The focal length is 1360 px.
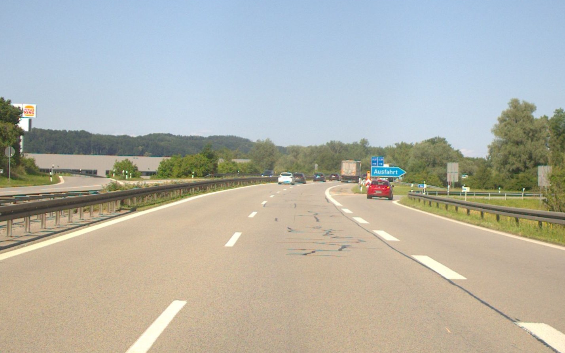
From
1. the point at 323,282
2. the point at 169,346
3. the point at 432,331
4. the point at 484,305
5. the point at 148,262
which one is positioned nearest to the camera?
the point at 169,346

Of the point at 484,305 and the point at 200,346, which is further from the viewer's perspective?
the point at 484,305

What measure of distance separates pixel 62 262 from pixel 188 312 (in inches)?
301

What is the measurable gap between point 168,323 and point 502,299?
4.97 m

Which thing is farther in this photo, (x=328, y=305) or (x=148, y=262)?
(x=148, y=262)

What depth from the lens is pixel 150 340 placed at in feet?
39.6

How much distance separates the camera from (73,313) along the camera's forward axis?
46.9ft

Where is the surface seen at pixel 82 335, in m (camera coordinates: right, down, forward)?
(-1.84, 1.46, 12.46)

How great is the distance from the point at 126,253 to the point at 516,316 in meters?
10.9

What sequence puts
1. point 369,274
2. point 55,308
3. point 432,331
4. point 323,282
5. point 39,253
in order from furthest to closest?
point 39,253 → point 369,274 → point 323,282 → point 55,308 → point 432,331

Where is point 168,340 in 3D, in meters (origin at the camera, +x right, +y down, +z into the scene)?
(-1.02, 1.46, 12.15)

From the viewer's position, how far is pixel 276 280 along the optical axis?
1919 cm

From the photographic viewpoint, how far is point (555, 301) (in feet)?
55.0

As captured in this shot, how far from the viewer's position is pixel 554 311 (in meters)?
15.5

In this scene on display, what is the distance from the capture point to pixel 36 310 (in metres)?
14.6

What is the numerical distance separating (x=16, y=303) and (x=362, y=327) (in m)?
4.20

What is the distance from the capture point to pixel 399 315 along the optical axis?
14.6 meters

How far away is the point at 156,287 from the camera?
17.6 metres

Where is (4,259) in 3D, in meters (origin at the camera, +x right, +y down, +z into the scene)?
(-4.51, 1.34, 22.11)

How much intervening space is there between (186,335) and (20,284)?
18.7 feet

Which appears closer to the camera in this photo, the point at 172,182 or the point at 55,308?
the point at 55,308

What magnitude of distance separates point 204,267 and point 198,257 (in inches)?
91.0

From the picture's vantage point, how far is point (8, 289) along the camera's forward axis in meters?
17.0
